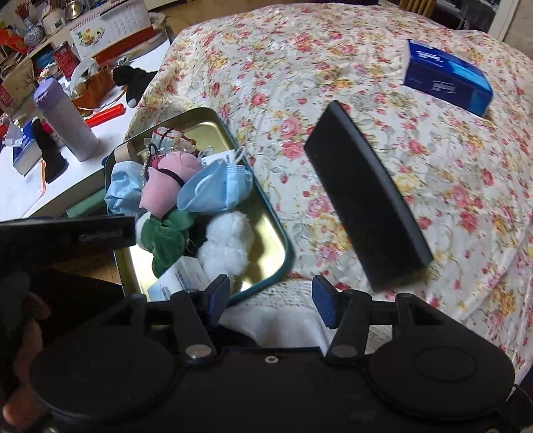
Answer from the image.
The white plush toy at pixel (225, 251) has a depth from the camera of 10 inches.
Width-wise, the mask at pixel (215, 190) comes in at 3 inches.
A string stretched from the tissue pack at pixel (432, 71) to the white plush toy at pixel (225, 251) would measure 15 inches.
